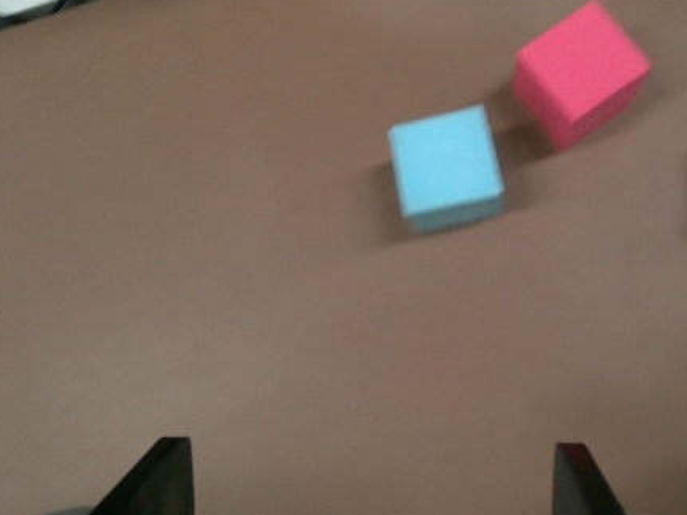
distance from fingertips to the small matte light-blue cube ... 0.254 m
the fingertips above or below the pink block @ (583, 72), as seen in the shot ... below
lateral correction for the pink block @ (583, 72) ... right
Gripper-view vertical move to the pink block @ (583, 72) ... up
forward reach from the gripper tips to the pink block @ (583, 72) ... 0.236 m
